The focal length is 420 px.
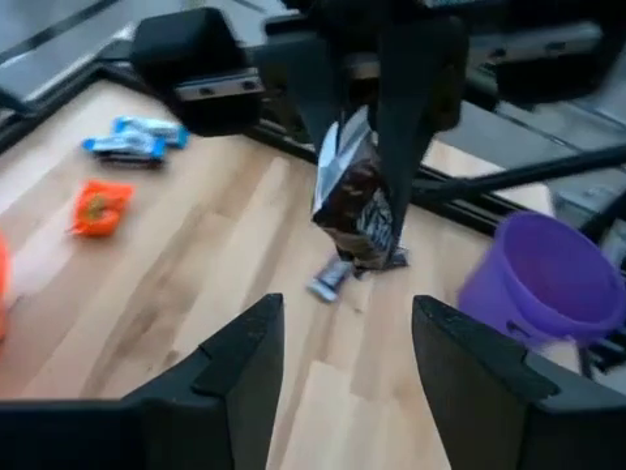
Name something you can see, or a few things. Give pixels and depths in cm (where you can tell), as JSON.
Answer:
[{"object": "dark brown candy", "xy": [356, 196]}, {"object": "purple bucket", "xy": [545, 280], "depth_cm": 50.5}]

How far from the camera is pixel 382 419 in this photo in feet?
1.326

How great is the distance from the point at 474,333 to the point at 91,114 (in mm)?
589

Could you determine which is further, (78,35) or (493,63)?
(78,35)

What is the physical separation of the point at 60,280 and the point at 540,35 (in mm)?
424

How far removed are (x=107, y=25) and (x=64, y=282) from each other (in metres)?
2.270

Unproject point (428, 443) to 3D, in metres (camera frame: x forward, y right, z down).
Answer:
(0.402, 0.111, 0.200)

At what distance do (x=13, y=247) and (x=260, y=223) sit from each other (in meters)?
0.252

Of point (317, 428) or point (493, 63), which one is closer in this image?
point (493, 63)

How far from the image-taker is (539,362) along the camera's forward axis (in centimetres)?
7.0

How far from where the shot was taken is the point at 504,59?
0.163 metres

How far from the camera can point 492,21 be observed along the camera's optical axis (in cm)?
15.5

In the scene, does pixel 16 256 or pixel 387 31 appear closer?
pixel 387 31

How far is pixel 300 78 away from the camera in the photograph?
15.6cm

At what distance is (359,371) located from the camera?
42.8cm

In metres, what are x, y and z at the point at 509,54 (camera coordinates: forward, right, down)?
(0.161, 0.075, -0.069)

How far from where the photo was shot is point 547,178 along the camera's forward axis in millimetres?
529

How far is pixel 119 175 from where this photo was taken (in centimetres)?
49.6
